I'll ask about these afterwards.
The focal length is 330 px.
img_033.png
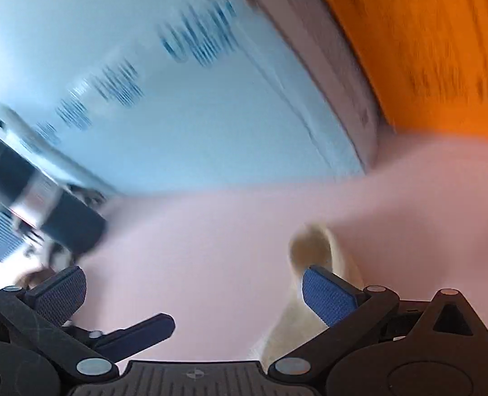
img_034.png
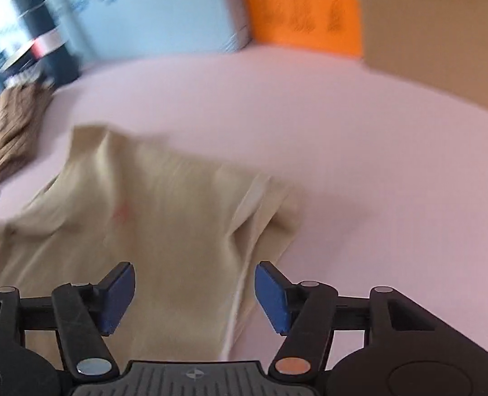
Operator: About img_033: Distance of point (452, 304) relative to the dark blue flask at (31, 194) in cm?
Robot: 38.1 cm
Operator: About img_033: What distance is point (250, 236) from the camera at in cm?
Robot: 23.9 cm
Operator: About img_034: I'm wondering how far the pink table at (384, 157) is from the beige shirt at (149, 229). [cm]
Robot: 24.5 cm
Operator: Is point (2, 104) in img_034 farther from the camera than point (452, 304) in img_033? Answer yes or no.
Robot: yes
